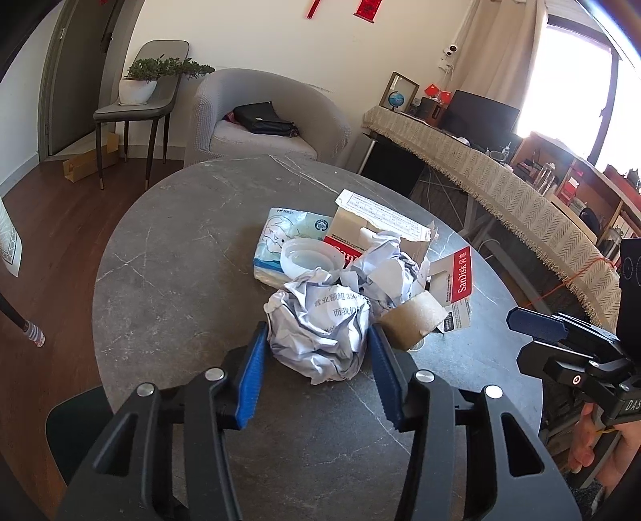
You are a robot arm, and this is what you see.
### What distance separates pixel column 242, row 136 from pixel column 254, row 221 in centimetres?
about 89.6cm

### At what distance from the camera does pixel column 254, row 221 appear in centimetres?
about 20.4cm

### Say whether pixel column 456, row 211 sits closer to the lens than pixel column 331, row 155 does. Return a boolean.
false

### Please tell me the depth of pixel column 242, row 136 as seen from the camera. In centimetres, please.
about 89.8cm

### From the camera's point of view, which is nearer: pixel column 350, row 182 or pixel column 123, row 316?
pixel column 123, row 316

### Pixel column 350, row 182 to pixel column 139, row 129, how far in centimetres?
about 160.1cm

